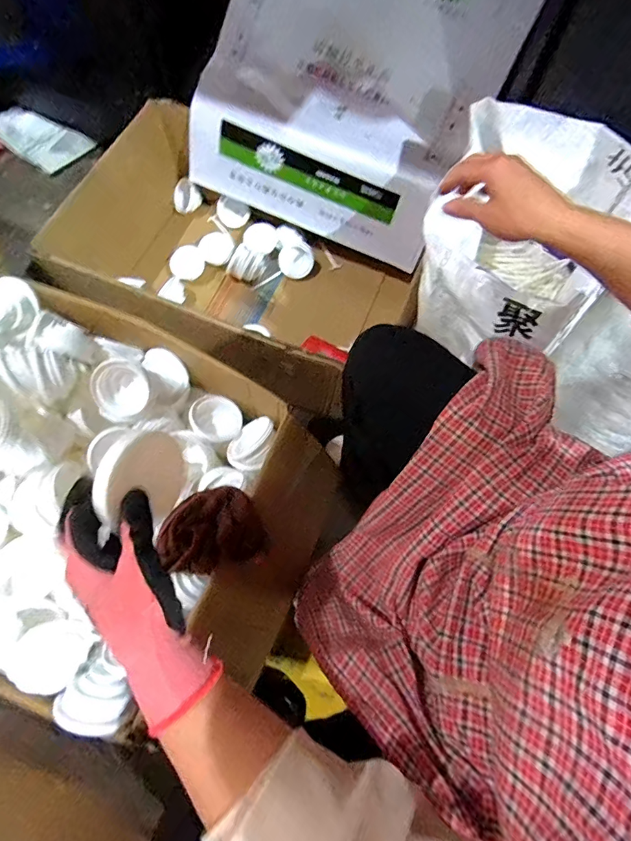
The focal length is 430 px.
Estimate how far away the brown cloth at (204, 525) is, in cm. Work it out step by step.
Endpoints: (155, 539), (267, 539)
Physical size ≈ 13.5 cm
Apparent size = 267 - 155 = 112 px
Depth = focal length · physical size / apparent size = 430 · 13.5 / 112 = 51.8 cm
